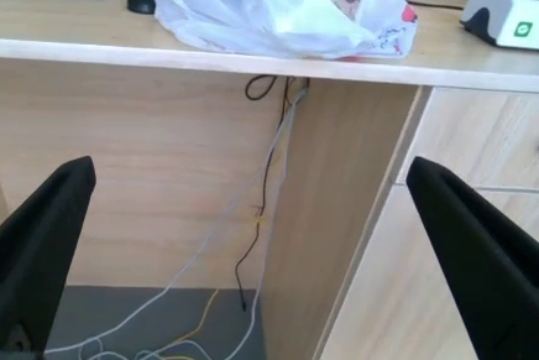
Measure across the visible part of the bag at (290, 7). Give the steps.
Actual size ≈ 29.4 cm
Edge pixels: (157, 7), (411, 7)
Size in the image = 411 - 157 = 254 px
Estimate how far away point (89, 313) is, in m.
1.21
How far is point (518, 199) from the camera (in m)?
0.53
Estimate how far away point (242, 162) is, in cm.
103.3
